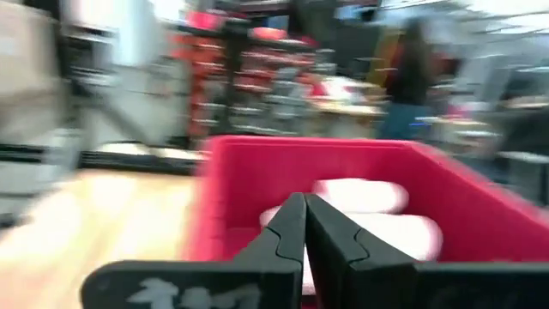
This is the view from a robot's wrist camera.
Between the point at (500, 42) and the point at (425, 203), what's the distance in cm?
512.4
Pick the farther one: the point at (313, 254) or the point at (143, 158).
point at (143, 158)
Compare the depth of the point at (69, 160) and the point at (425, 203); which is closer to the camera?
point at (425, 203)
How far away does the point at (500, 42) sit from the point where this was shot in cm?
419.8
How far does the camera sit from the point at (223, 154) in cm?
50.9
Find the depth of the point at (356, 205). In cm, please.
51.8
The point at (313, 254) from the point at (223, 154), distance in cm?
43.7
